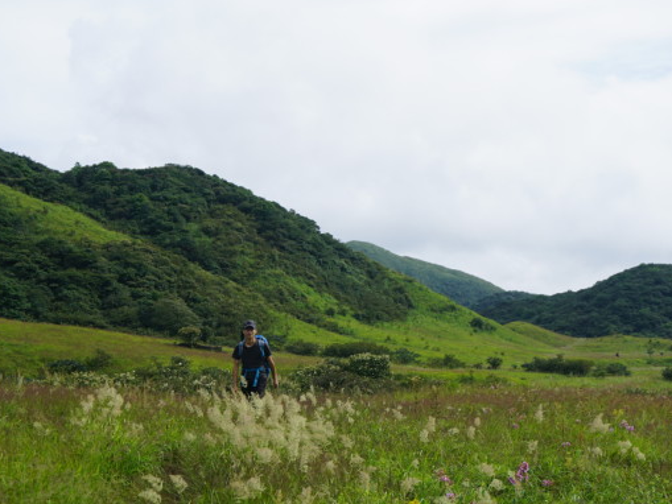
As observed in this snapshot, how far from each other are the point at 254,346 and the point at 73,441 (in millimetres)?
4170

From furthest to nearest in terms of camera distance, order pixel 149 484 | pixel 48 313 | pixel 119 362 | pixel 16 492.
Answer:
pixel 48 313
pixel 119 362
pixel 149 484
pixel 16 492

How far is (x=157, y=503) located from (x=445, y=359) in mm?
51626

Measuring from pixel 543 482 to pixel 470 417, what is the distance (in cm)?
382

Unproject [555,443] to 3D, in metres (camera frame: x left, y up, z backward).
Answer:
(-3.16, -2.78, -7.56)

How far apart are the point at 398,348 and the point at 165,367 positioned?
125ft

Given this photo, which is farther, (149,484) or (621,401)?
(621,401)

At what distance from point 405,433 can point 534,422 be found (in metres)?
2.68

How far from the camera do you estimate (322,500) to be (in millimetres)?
3962

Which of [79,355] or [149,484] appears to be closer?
[149,484]

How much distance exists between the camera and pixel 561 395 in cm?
1316

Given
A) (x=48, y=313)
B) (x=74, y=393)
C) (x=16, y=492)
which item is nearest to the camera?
(x=16, y=492)

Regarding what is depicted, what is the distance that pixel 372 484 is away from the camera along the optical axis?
439cm

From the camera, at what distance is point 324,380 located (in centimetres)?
2289

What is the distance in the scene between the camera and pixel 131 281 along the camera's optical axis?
68667 mm

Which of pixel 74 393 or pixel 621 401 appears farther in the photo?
pixel 621 401

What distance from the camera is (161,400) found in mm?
8440

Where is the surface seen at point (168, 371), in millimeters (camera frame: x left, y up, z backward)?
(8796, -6286, -27218)

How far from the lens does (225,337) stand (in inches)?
2374

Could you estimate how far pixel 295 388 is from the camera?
57.8 feet

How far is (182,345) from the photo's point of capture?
47.4m

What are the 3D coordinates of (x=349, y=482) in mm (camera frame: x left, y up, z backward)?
(-114, -2017, -4537)

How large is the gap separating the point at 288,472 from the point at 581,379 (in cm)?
3834
